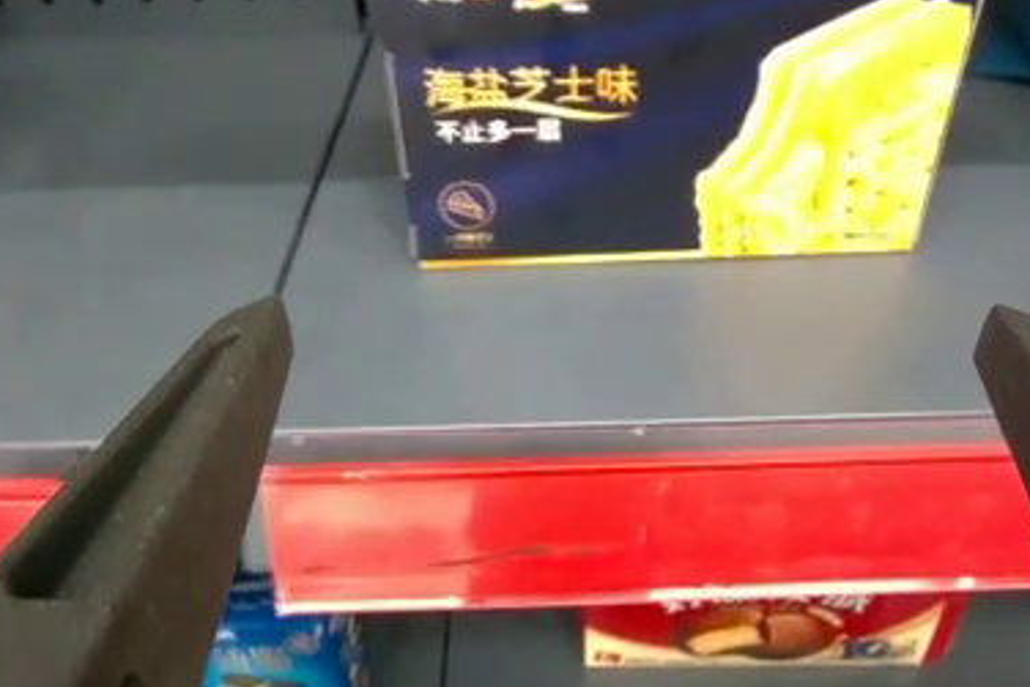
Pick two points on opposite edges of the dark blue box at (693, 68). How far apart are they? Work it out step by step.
Physical size ~ 16.5 cm
Edges: (388, 78), (966, 60)
Size in the image = sqrt((966 - 388)**2 + (78 - 60)**2) = 578 px
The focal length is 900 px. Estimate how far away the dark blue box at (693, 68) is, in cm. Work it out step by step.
Distance = focal length * physical size / size in the image = 900 * 16.5 / 578 = 25.7 cm
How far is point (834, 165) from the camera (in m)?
0.275
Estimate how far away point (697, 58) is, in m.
0.253
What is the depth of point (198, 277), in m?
0.293
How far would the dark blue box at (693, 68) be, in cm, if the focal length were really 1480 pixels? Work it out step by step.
Distance = focal length * physical size / size in the image = 1480 * 16.5 / 578 = 42.2 cm
